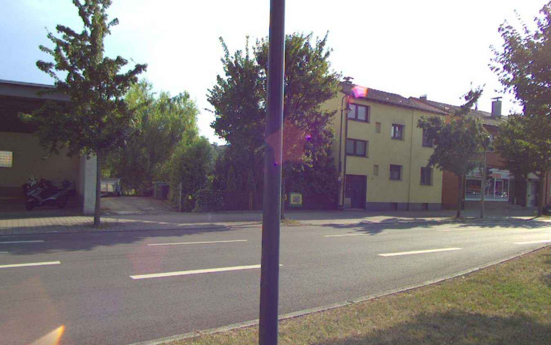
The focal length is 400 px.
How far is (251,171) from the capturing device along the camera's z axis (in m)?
28.5

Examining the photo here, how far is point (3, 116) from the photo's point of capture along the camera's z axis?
21366 mm

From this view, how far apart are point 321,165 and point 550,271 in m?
20.0

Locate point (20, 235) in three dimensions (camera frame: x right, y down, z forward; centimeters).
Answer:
(-692, 163, 1025)

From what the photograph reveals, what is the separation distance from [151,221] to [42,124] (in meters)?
5.01

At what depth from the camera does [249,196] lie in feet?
73.2

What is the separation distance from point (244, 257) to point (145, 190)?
21135mm

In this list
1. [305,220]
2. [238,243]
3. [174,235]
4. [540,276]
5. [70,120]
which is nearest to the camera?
[540,276]

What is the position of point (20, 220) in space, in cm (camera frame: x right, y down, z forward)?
(-900, 160, 1338)

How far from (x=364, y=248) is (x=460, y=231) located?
284 inches

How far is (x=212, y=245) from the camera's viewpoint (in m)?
9.75

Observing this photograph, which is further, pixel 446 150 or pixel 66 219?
pixel 446 150

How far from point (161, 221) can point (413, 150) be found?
21.2 m

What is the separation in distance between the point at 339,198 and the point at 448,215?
6296 mm

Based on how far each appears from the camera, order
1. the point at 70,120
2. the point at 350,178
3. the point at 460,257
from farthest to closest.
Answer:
1. the point at 350,178
2. the point at 70,120
3. the point at 460,257

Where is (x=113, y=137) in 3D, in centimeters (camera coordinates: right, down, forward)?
(-554, -116, 1328)

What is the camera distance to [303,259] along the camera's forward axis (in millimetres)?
8449

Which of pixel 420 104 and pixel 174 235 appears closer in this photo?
pixel 174 235

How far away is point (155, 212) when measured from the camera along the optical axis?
707 inches

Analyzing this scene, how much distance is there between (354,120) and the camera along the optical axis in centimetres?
2661

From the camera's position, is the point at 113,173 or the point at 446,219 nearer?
the point at 446,219

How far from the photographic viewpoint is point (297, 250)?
9434 mm

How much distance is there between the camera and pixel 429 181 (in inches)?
1242
